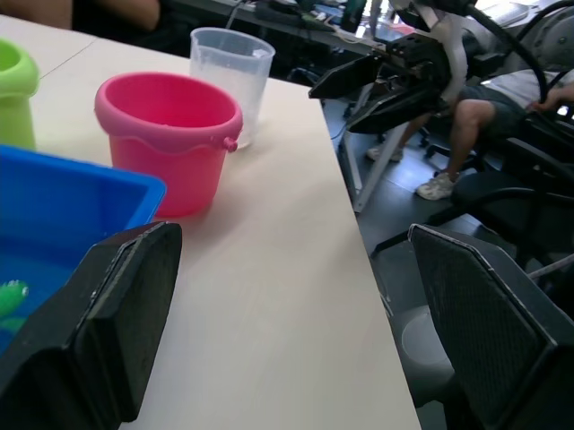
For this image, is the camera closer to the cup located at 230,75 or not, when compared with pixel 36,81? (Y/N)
N
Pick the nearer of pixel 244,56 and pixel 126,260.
In the comparison between pixel 244,56 and pixel 126,260, the closer to the camera is pixel 126,260.
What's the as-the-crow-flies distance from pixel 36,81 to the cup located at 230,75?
The distance of pixel 36,81 from the cup located at 230,75 is about 17.4 cm.
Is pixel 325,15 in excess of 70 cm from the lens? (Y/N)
Y
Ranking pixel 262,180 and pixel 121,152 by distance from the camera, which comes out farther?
Ranking pixel 262,180 and pixel 121,152 by depth, the farther comes out as pixel 262,180.
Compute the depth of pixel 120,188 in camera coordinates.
Pixel 120,188 sits 19.9 cm from the camera.
